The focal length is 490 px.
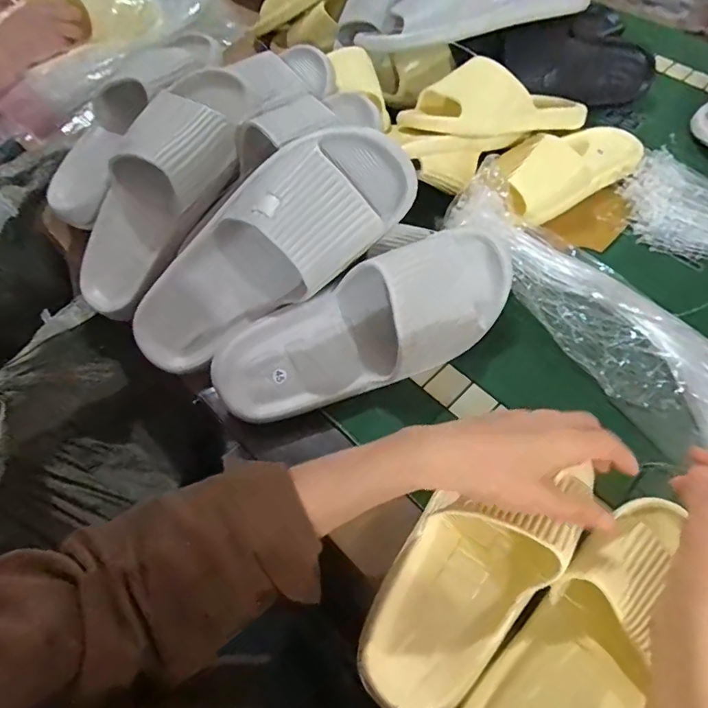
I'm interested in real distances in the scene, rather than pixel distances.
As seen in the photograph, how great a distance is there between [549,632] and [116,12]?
39.24 inches

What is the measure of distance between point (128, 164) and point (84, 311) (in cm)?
17.1

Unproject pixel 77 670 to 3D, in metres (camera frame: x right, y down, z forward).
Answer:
(-0.140, 0.161, 0.249)

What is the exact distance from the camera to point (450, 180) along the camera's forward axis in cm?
56.5

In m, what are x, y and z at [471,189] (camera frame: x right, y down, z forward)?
(0.125, -0.175, 0.522)

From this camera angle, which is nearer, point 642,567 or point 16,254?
point 642,567

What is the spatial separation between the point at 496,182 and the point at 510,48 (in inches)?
11.41

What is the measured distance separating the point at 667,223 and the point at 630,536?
39.7 centimetres

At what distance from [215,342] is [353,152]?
21.5 centimetres

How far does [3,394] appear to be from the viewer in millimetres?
438

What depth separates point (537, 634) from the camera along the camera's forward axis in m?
0.348

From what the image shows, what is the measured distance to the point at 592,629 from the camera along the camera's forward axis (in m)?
0.345

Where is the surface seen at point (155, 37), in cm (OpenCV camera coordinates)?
(-34.1, -54.4, 84.3)

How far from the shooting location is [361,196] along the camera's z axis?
16.53 inches

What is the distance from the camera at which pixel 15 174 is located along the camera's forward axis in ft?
2.096

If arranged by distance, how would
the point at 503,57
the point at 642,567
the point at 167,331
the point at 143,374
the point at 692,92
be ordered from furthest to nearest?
the point at 692,92 > the point at 503,57 > the point at 143,374 > the point at 167,331 > the point at 642,567

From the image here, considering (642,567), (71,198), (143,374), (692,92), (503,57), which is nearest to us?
(642,567)

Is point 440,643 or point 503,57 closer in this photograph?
point 440,643

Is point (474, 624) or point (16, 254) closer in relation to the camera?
point (474, 624)

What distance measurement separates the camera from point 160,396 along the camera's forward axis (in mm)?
654

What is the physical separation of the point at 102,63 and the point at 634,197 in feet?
2.606

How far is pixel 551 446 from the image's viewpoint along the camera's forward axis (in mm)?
309

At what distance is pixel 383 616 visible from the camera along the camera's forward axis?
0.355 meters
